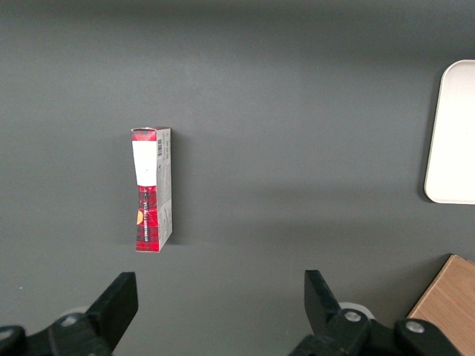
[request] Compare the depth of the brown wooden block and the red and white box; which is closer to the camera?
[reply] red and white box
